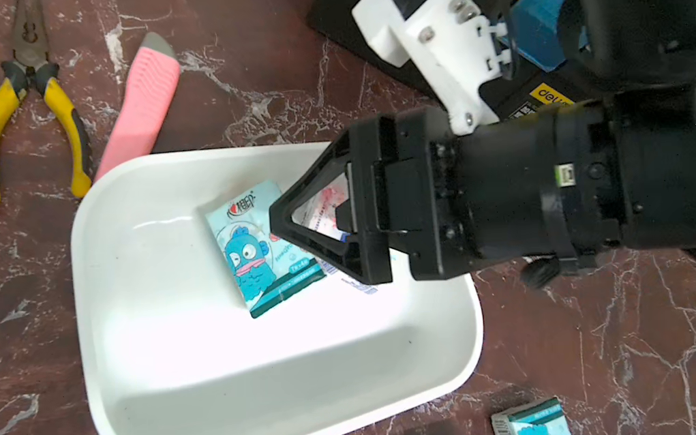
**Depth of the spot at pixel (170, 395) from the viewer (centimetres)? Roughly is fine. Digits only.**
27

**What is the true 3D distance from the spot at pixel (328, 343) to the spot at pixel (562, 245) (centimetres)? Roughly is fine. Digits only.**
19

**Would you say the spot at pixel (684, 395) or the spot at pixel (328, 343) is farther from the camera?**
spot at pixel (684, 395)

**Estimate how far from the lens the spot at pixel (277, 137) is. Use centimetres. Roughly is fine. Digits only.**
38

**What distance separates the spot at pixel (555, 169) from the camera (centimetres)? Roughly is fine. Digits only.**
18

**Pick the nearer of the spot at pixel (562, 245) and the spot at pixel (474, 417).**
spot at pixel (562, 245)

